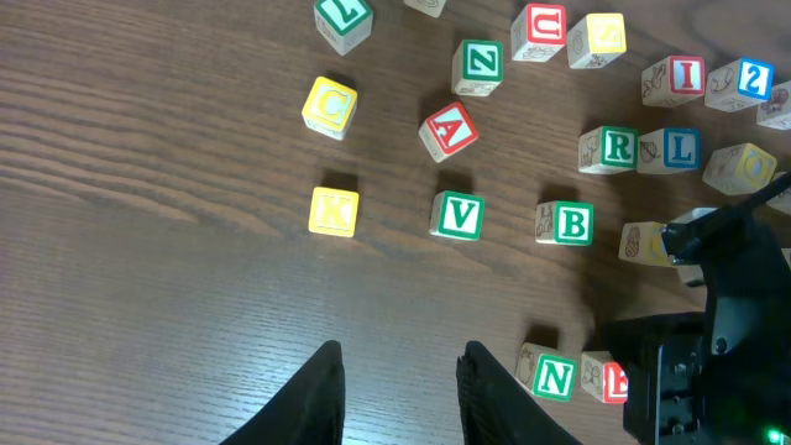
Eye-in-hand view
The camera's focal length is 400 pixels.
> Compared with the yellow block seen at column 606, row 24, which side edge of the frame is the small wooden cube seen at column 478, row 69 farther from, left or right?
Right
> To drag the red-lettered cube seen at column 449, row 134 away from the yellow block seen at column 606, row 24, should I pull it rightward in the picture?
No
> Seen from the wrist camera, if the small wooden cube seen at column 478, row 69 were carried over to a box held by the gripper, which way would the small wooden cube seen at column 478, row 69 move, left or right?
Left
